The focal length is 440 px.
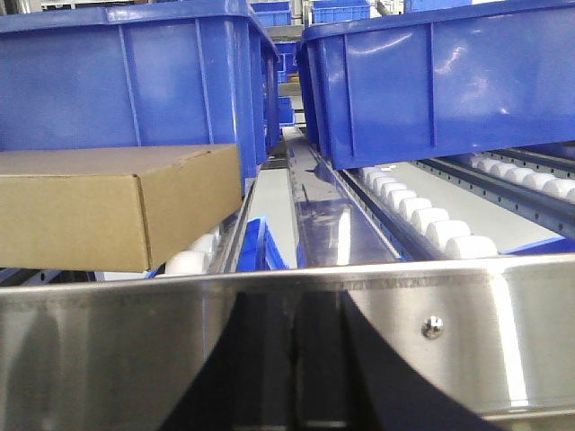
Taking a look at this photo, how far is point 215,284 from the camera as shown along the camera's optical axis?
0.591 ft

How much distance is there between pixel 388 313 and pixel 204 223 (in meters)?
0.179

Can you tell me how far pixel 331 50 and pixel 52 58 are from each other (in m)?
0.298

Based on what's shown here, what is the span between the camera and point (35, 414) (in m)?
0.175

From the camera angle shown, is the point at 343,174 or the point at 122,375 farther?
the point at 343,174

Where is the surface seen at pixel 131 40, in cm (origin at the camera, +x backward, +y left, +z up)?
(-39.9, 13.6, 14.1)

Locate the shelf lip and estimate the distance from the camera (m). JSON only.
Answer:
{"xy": [109, 351], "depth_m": 0.177}

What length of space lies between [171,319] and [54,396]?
2.08 inches

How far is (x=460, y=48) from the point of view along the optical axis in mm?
525

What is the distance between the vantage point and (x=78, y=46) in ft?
1.331

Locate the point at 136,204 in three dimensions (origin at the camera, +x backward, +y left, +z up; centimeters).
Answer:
(-23.8, 7.9, -0.2)

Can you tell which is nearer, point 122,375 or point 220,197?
point 122,375

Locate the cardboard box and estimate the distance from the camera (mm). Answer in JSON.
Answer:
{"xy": [109, 206], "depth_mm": 241}

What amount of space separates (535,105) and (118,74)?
18.97 inches

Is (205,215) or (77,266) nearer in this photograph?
(77,266)

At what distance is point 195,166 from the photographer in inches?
12.27

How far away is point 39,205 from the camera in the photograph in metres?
0.254

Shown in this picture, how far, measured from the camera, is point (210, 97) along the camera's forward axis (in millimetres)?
411

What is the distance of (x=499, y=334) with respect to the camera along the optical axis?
0.174m

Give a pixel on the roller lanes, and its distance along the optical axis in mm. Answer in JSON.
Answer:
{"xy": [431, 220], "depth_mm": 337}
